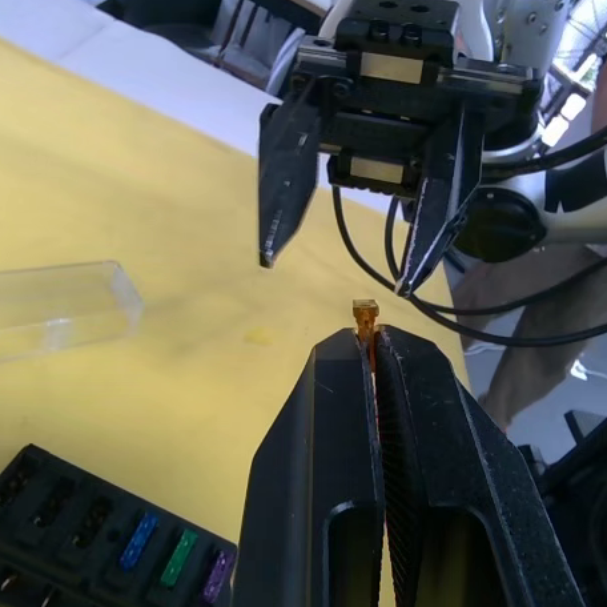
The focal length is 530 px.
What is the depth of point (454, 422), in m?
0.067
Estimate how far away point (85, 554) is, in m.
0.173
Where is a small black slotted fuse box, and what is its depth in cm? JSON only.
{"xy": [53, 545], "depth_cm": 17.2}
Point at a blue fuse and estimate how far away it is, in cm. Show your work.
Position in the image: (148, 523)
Edge pixels: (123, 568), (153, 514)
Apparent size = sqrt((153 - 123)^2 + (568 - 514)^2) = 62 px
Actual size ≈ 2.0 cm
Depth = focal length * actual size / apparent size = 530 * 2.0 / 62 = 17.1 cm
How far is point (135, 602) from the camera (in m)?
0.171
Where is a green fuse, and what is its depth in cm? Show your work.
Position in the image: (187, 543)
Edge pixels: (165, 586), (191, 531)
Apparent size = sqrt((191 - 165)^2 + (586 - 531)^2) = 61 px
Actual size ≈ 2.1 cm
Depth = focal length * actual size / apparent size = 530 * 2.1 / 61 = 18.2 cm
